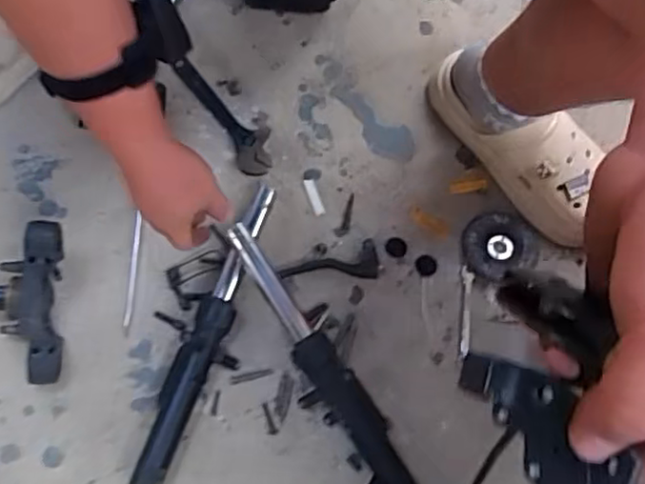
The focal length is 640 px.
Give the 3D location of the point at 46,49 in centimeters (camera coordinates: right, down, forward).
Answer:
(-18.6, -13.0, 41.1)

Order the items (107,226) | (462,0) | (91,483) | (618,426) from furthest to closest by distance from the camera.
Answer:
(462,0)
(107,226)
(91,483)
(618,426)

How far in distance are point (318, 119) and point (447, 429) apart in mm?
393

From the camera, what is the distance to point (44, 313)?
69.1cm

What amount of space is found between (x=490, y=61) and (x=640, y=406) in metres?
0.466

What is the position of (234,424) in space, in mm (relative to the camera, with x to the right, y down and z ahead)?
(-99, 198, 714)

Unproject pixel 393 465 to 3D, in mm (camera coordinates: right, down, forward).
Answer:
(72, 232, 697)

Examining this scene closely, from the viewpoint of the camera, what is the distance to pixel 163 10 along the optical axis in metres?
0.475

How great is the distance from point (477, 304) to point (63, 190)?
0.512 m

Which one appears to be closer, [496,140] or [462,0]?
[496,140]

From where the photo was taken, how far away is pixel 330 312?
0.745 m

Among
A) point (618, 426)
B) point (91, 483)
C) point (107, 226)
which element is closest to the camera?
point (618, 426)

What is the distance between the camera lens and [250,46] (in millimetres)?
824

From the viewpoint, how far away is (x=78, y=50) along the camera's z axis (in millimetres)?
417

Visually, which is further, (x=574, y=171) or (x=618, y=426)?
(x=574, y=171)

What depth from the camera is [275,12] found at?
0.835 meters

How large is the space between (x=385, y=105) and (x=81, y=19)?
0.478 metres

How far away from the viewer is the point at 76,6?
1.301ft

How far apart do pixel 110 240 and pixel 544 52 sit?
0.513 meters

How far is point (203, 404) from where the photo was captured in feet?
2.339

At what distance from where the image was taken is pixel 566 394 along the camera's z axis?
0.283 metres

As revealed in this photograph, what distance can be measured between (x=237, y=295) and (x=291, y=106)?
25.2 cm

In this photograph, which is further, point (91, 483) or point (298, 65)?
point (298, 65)
